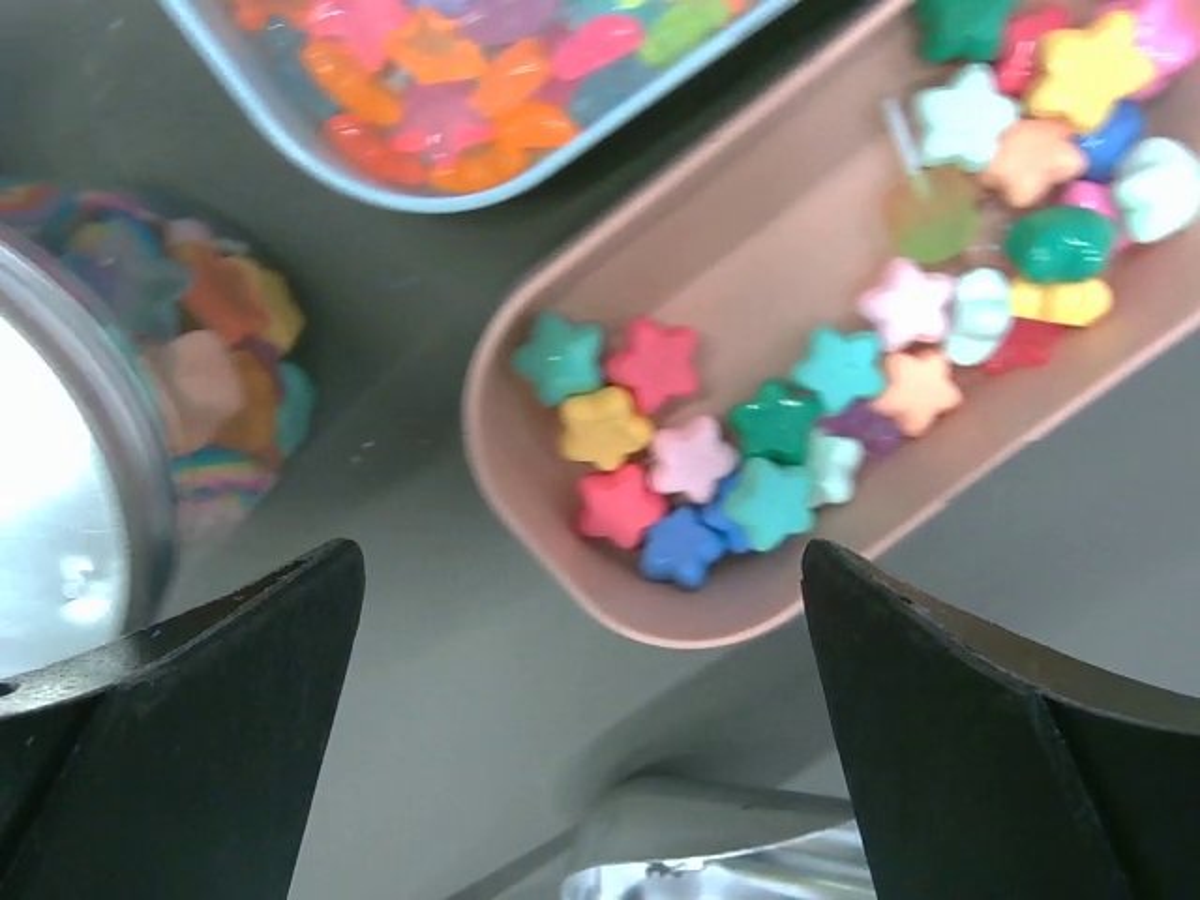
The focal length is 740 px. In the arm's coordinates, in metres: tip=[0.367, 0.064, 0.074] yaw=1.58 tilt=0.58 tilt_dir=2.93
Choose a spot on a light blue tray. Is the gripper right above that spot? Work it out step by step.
Light blue tray: pixel (214, 42)
Where the gripper would land: (558, 479)
Error right in the picture ≈ -0.065 m
Error up in the picture ≈ 0.095 m
Picture right, in the arm's axes = (cos(yaw), sin(yaw)) = (cos(1.58), sin(1.58)) = (-0.009, 1.000)
Picture up, in the arm's axes = (-sin(yaw), cos(yaw)) = (-1.000, -0.009)
Move = error right × picture right + error up × picture up = -0.065 × (-0.009, 1.000) + 0.095 × (-1.000, -0.009) = (-0.094, -0.066) m
Goal = tip + move = (0.367, 0.064) + (-0.094, -0.066) = (0.273, -0.002) m
Length of the move = √((-0.094)² + (-0.066)²) = 0.115 m
Lined up (within 0.02 m)? 0.115 ≥ 0.02, so no
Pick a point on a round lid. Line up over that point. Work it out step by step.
Round lid: pixel (85, 473)
Where the gripper would land: (558, 479)
Error right in the picture ≈ -0.078 m
Error up in the picture ≈ 0.028 m
Picture right, in the arm's axes = (cos(yaw), sin(yaw)) = (cos(1.58), sin(1.58)) = (-0.009, 1.000)
Picture up, in the arm's axes = (-sin(yaw), cos(yaw)) = (-1.000, -0.009)
Move = error right × picture right + error up × picture up = -0.078 × (-0.009, 1.000) + 0.028 × (-1.000, -0.009) = (-0.027, -0.078) m
Goal = tip + move = (0.367, 0.064) + (-0.027, -0.078) = (0.340, -0.014) m
Length of the move = √((-0.027)² + (-0.078)²) = 0.083 m
Lined up before the move (within 0.02 m)? 0.083 ≥ 0.02, so no
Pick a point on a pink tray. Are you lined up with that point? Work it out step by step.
Pink tray: pixel (752, 244)
Where the gripper would land: (558, 479)
Error right in the picture ≈ 0.051 m
Error up in the picture ≈ 0.060 m
Picture right, in the arm's axes = (cos(yaw), sin(yaw)) = (cos(1.58), sin(1.58)) = (-0.009, 1.000)
Picture up, in the arm's axes = (-sin(yaw), cos(yaw)) = (-1.000, -0.009)
Move = error right × picture right + error up × picture up = 0.051 × (-0.009, 1.000) + 0.060 × (-1.000, -0.009) = (-0.060, 0.050) m
Goal = tip + move = (0.367, 0.064) + (-0.060, 0.050) = (0.307, 0.114) m
Length of the move = √((-0.060)² + 0.050²) = 0.078 m
Lined up (within 0.02 m)? 0.078 ≥ 0.02, so no
